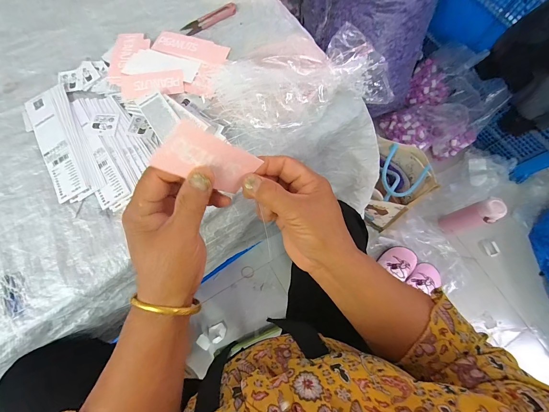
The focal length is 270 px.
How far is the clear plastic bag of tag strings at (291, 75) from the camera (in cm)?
40.6
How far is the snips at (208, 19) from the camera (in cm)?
46.9
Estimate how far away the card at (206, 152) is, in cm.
21.9
